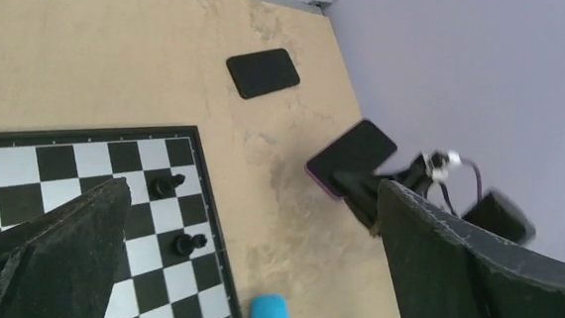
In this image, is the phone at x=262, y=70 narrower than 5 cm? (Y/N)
N.
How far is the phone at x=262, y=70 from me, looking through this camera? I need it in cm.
69.8 cm.
